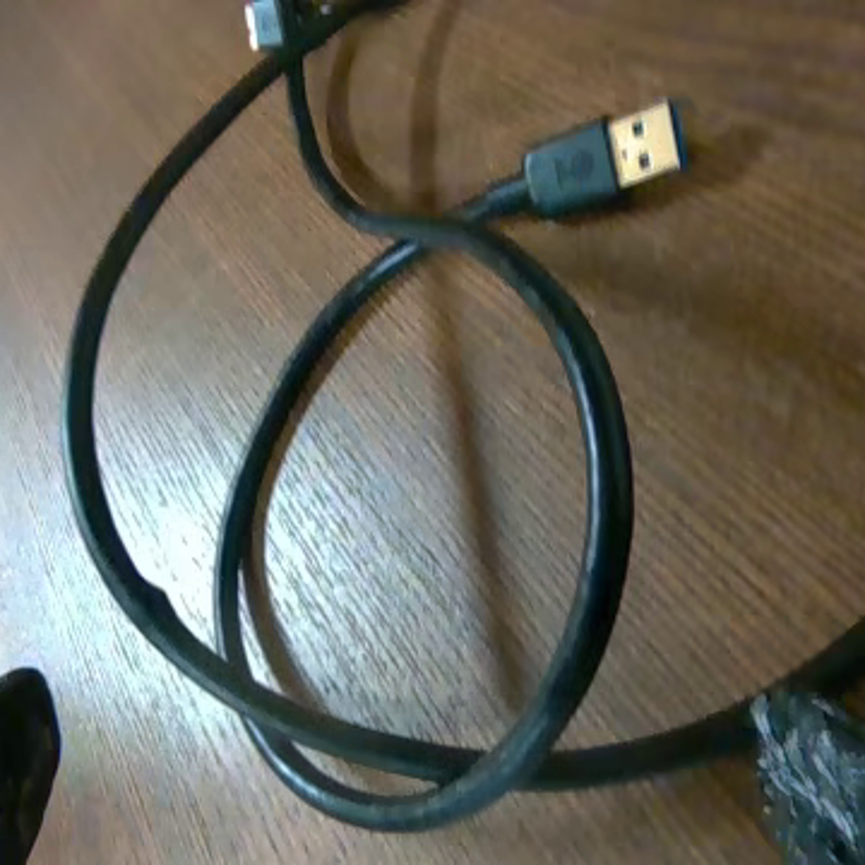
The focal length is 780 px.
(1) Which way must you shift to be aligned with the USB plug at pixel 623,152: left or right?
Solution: Right.
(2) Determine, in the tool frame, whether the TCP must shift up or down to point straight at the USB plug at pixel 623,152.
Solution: Up.
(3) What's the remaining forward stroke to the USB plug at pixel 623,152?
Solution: Approximately 3.3 in.
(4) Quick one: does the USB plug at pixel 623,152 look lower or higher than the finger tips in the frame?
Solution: Higher.
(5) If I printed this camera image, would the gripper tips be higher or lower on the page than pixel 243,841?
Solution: Higher.
